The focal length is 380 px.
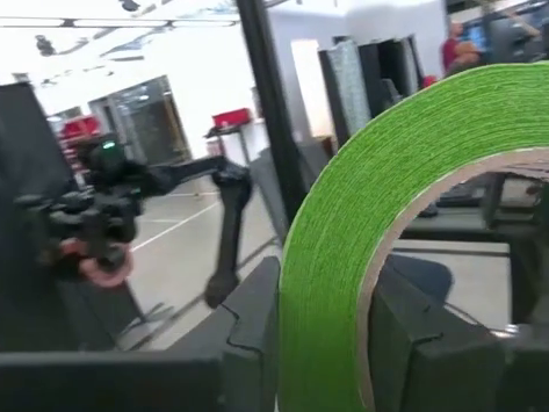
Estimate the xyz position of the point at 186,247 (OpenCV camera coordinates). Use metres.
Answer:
(-0.946, 0.448, 4.046)

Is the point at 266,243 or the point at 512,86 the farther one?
the point at 266,243

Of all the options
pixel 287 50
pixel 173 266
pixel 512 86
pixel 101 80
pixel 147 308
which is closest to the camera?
pixel 512 86

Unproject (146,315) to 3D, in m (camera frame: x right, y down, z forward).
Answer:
(-0.960, 0.821, 2.826)

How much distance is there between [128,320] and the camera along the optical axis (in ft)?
8.67

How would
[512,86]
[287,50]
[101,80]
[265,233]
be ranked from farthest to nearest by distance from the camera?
[287,50] > [101,80] > [265,233] > [512,86]

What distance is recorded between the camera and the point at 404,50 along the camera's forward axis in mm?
5790

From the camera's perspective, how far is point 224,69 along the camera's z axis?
5670 millimetres

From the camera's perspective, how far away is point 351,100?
5529 mm

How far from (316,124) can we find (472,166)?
5.87 metres

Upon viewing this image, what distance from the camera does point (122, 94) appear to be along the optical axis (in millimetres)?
5235

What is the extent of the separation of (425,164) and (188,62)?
5915 mm

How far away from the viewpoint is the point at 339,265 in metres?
0.09

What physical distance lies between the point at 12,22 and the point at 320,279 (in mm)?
5134

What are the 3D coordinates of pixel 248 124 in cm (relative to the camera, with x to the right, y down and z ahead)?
(-40.2, -127.9, 594.2)

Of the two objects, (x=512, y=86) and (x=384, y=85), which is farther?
(x=384, y=85)

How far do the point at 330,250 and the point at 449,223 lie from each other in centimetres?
110.2

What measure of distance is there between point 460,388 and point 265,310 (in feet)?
0.11

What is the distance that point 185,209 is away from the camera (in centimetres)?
540.6

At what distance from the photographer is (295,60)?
18.866 ft

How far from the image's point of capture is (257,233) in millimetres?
4012

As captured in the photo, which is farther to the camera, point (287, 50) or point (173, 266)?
point (287, 50)
